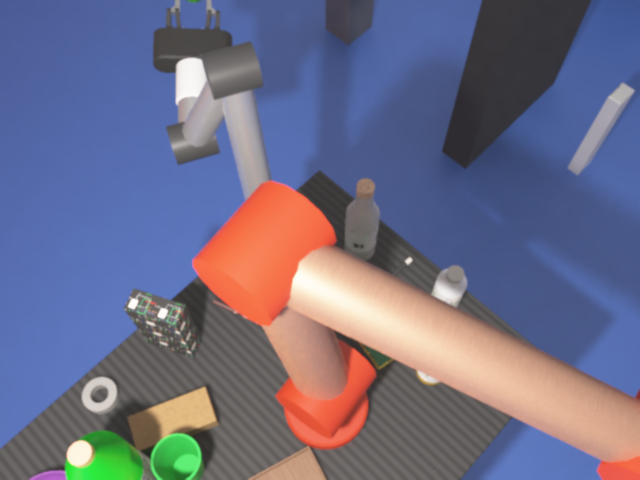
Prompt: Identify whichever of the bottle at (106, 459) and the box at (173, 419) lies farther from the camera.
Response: the box

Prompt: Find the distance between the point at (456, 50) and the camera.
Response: 272.6 cm

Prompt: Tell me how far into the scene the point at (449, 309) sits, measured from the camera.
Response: 76.9 cm

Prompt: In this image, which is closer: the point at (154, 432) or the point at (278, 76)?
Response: the point at (154, 432)

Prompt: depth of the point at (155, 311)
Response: 110.4 cm

